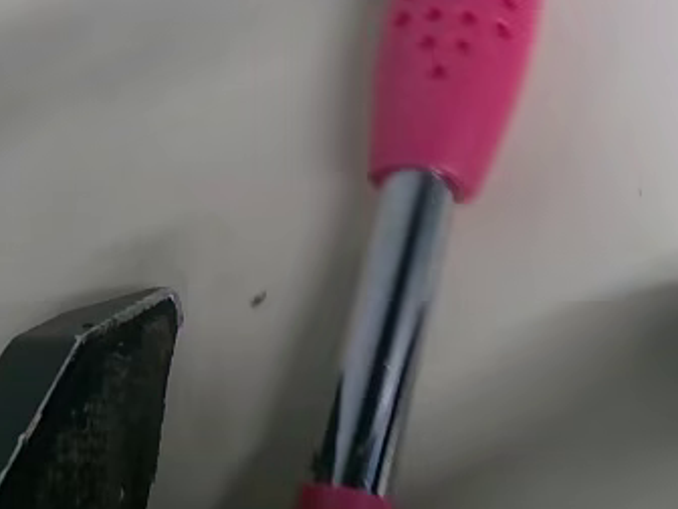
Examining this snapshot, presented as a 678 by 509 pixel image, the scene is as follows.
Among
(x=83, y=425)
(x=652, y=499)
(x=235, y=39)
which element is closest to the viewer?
(x=83, y=425)

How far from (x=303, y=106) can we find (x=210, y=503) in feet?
0.197

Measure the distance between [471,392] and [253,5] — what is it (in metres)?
0.072

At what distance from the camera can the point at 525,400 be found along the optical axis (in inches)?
4.14

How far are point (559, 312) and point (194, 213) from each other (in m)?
0.055

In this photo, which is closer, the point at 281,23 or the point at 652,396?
the point at 652,396

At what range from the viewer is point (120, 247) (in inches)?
4.63

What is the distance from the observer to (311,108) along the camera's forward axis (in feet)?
0.404

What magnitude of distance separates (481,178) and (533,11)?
0.088 feet

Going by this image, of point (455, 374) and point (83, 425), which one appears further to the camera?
point (455, 374)

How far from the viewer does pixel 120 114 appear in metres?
0.125

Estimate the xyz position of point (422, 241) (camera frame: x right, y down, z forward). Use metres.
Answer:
(0.010, -0.002, 0.095)

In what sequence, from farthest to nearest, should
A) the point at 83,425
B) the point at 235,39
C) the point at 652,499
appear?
the point at 235,39, the point at 652,499, the point at 83,425

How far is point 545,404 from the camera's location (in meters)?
0.105

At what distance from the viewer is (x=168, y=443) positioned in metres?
0.105

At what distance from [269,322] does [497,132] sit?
0.041 metres

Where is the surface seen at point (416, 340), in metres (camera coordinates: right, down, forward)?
(0.009, 0.010, 0.091)

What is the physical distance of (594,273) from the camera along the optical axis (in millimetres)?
112

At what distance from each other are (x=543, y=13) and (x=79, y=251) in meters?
0.082

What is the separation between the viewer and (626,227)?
114mm

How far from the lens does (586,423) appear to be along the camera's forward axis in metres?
0.104

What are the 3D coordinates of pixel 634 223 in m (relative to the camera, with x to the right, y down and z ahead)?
(0.043, -0.005, 0.115)

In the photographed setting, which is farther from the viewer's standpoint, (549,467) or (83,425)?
(549,467)
